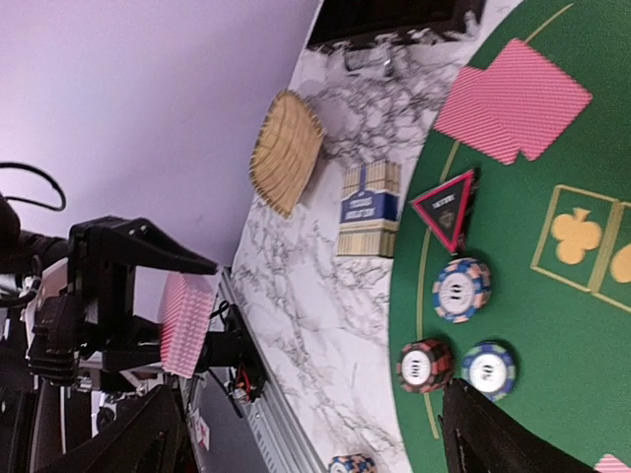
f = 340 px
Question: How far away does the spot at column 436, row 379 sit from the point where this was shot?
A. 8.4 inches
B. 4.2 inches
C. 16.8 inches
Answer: A

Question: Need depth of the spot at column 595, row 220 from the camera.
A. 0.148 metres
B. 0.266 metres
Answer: A

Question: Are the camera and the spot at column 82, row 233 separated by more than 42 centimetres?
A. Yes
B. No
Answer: B

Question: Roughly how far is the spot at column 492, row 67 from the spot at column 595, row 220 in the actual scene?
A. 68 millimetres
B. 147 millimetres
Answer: B

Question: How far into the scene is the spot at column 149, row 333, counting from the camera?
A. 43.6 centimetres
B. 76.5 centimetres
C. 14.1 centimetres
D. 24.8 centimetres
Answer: D

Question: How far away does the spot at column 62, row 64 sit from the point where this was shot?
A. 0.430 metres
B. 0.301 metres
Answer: A

